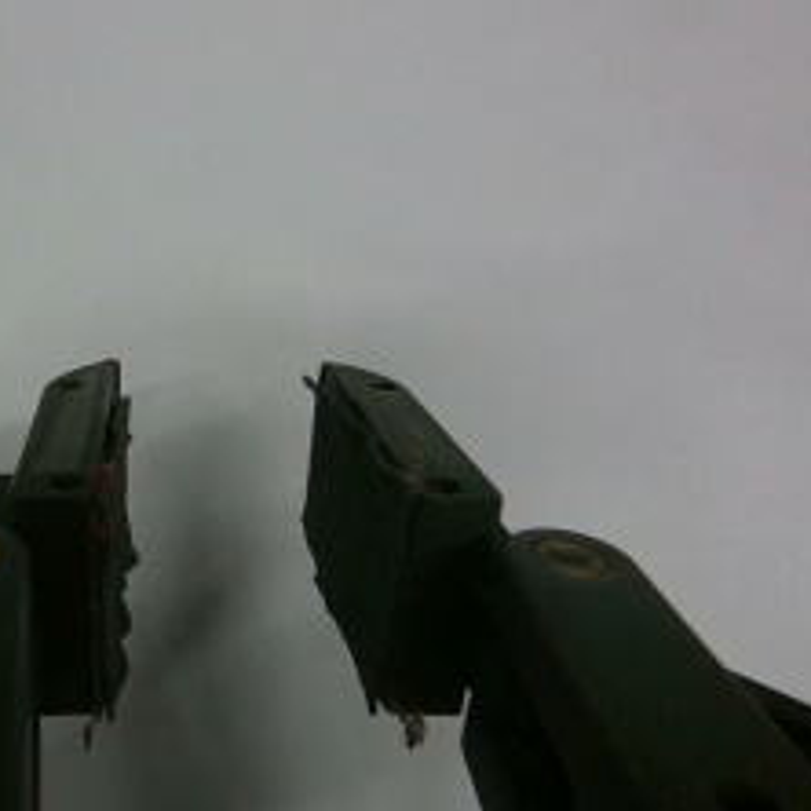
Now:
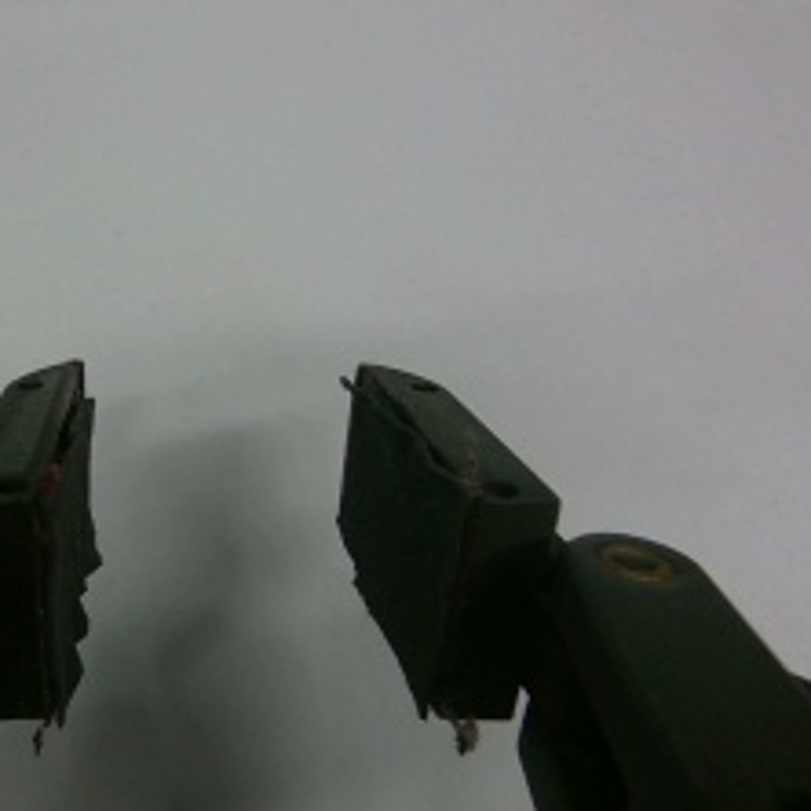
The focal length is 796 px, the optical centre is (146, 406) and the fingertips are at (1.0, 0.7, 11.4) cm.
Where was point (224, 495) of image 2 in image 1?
[210, 490]
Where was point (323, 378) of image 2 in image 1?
[295, 370]
